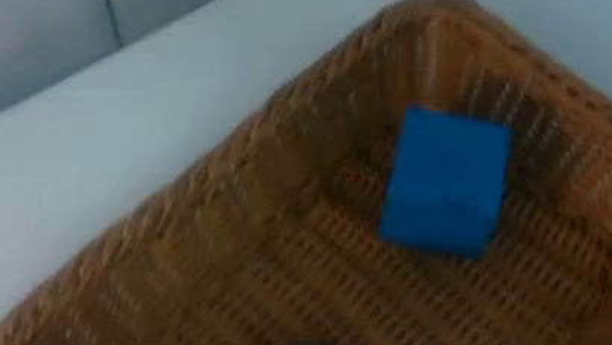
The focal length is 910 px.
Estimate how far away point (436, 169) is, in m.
0.404
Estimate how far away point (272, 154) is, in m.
0.421
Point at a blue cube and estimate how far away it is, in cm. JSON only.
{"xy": [445, 194], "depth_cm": 39.7}
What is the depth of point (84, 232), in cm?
45.4
